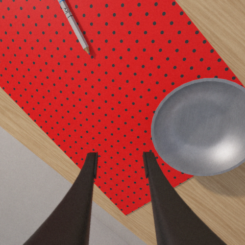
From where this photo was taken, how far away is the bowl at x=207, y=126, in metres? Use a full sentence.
By my estimate, the bowl at x=207, y=126 is 0.214 m from the camera.
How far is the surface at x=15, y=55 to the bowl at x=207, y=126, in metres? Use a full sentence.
From the surface at x=15, y=55 to the bowl at x=207, y=126 it is 0.266 m.
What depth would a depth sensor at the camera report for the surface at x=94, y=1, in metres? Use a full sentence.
The estimated depth of the surface at x=94, y=1 from the camera is 0.198 m.
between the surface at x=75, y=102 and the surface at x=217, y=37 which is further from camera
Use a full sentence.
Between the surface at x=217, y=37 and the surface at x=75, y=102, the one that lies farther from the camera is the surface at x=75, y=102.
